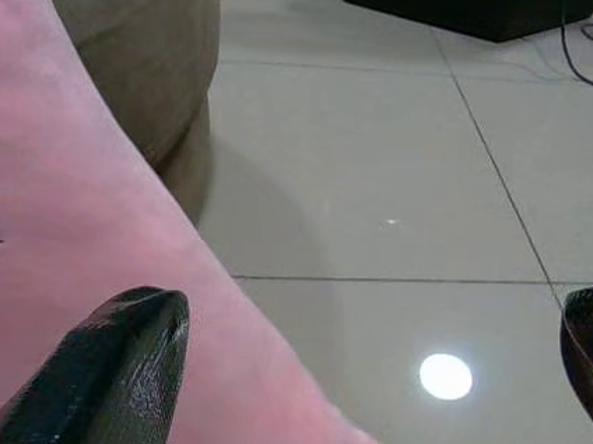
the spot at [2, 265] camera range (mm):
220
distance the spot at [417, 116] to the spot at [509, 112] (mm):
184
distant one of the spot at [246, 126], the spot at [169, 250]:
spot at [246, 126]
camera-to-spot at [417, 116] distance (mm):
998
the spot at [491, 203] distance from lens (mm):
844
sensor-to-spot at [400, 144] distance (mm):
932
